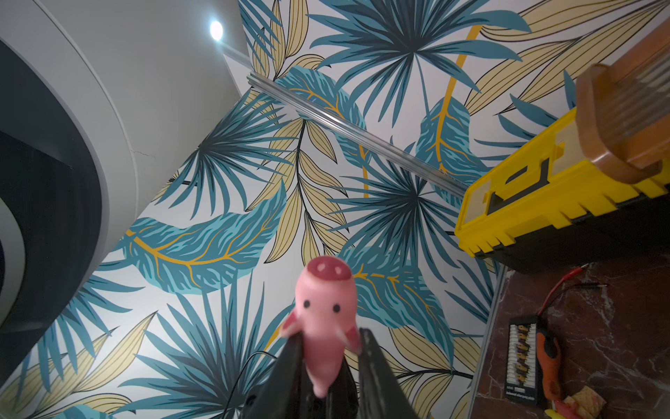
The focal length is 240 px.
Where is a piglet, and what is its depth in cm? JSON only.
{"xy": [322, 316], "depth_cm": 8.4}
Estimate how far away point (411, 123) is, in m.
0.661
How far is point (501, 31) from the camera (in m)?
0.407
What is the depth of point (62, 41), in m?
1.161
